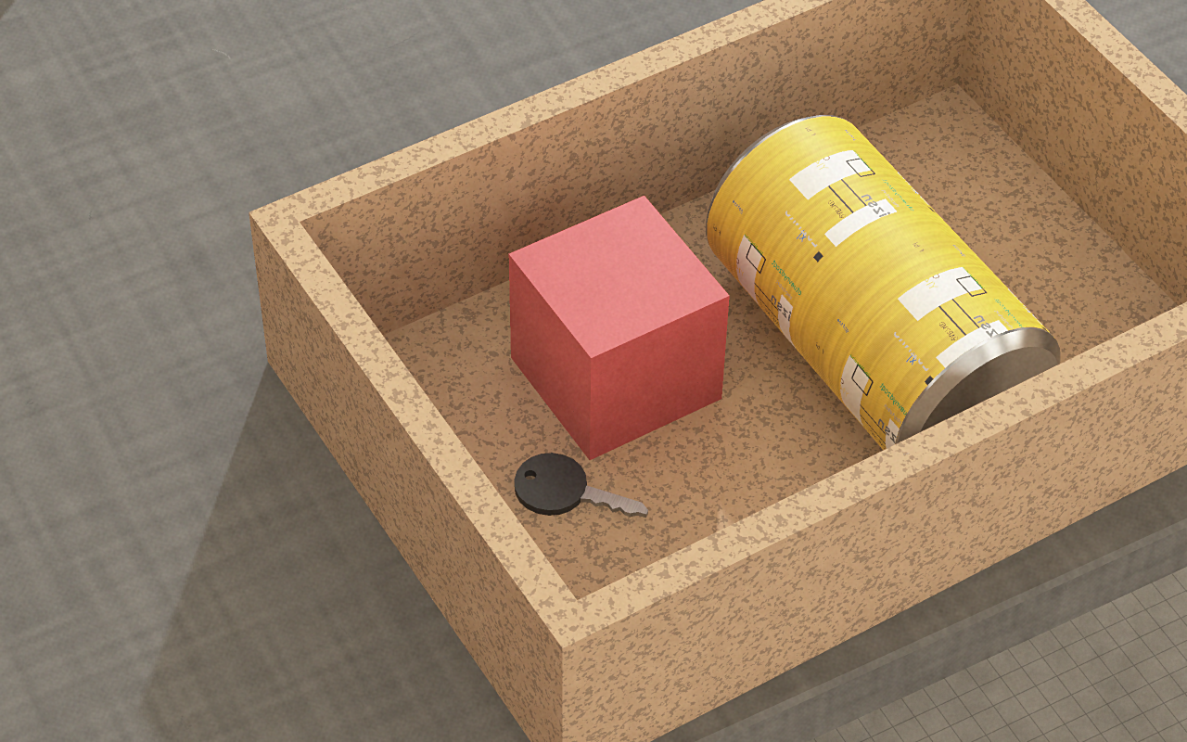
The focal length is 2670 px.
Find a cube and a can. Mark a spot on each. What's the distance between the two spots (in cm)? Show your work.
Cube: at (618, 326), depth ≈ 86.6 cm
Can: at (870, 280), depth ≈ 86.8 cm
Gap in the image plane ≈ 8.4 cm
Depth gap = 86.8 - 86.6 = 0.2 cm
Distance = √(gap in the image plane² + depth gap²) = √(8.4² + 0.2²) = 8.4 cm
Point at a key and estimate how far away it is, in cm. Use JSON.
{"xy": [564, 488], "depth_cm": 88.6}
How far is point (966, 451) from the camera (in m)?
0.812
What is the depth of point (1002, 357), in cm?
85.0
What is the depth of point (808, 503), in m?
0.796
